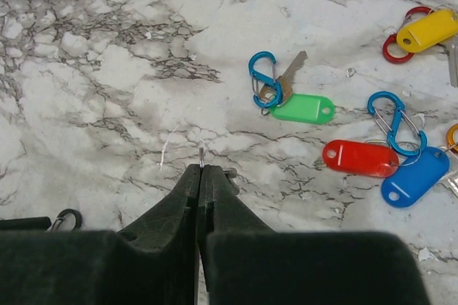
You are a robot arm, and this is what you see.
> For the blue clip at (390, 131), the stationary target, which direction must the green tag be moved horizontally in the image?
Right.
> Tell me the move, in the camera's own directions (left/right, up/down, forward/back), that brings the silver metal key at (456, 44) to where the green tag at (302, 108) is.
Left 11.0 cm, down 4.6 cm, forward 1.2 cm.
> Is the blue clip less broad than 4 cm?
Yes.
